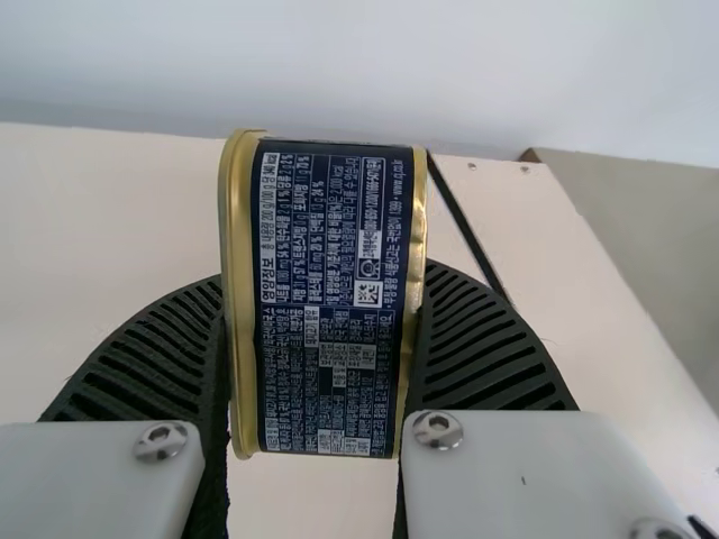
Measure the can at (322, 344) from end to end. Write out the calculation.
Real span ≈ 8.0 cm
Edges: (322, 142), (322, 454)
Apparent span = 454 − 142 = 312 px
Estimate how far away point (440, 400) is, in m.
0.081
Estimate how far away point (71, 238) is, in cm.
32.8
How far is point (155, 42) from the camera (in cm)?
39.6
